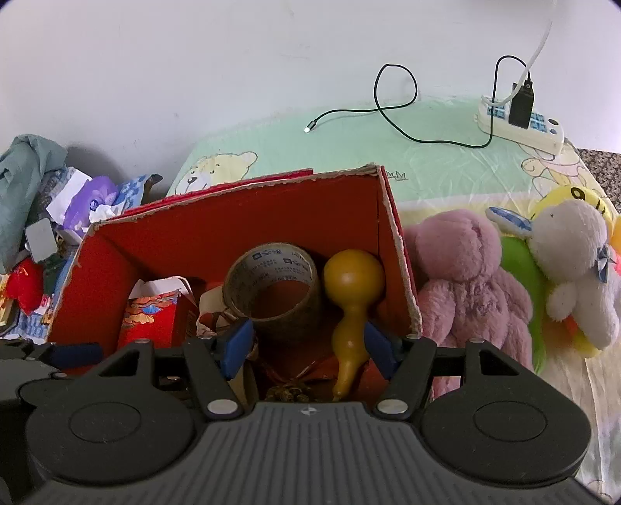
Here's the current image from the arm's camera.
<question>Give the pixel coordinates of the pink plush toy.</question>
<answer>column 470, row 272</answer>
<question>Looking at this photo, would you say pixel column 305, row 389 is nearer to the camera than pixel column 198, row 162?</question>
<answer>yep</answer>
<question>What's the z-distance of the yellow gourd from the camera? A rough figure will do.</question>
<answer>I'd say 24 centimetres.</answer>
